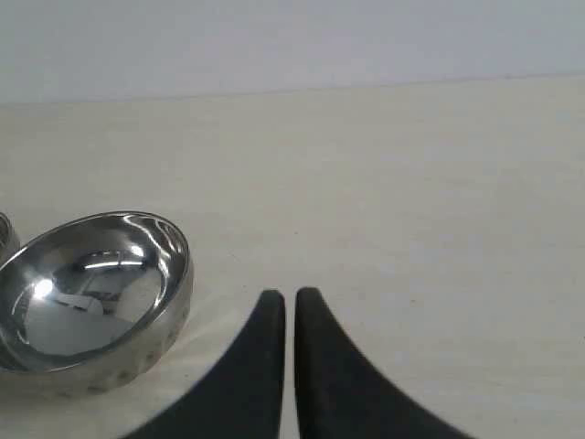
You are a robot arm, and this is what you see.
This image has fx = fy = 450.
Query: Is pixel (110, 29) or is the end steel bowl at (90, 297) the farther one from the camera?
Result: pixel (110, 29)
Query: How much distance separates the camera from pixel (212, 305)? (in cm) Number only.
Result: 35.3
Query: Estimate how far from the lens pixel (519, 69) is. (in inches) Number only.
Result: 24.5
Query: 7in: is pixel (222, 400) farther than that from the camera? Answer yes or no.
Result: no
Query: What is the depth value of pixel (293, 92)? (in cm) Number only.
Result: 67.3
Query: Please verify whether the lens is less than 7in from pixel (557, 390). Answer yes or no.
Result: no
